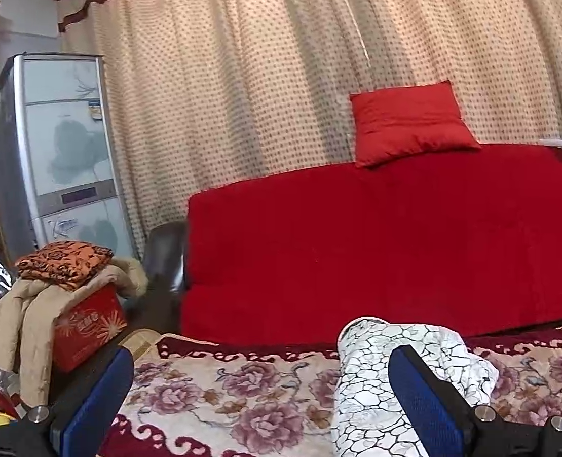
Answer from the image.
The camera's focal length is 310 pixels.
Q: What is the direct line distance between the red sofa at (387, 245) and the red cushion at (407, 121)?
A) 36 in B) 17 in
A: B)
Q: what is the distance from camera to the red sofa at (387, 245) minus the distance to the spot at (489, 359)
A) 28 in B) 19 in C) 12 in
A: C)
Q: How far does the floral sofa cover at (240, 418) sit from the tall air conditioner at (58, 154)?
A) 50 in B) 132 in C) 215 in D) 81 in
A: A)
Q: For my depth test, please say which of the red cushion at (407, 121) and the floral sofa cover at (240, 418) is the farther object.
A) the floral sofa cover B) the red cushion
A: B)
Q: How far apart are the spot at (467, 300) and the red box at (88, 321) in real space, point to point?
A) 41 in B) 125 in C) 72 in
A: A)
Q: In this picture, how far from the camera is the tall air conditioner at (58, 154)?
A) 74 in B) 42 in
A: B)
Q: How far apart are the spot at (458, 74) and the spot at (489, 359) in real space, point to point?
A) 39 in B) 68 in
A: A)
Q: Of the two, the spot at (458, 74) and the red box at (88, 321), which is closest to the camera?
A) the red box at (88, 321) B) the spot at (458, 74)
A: A)
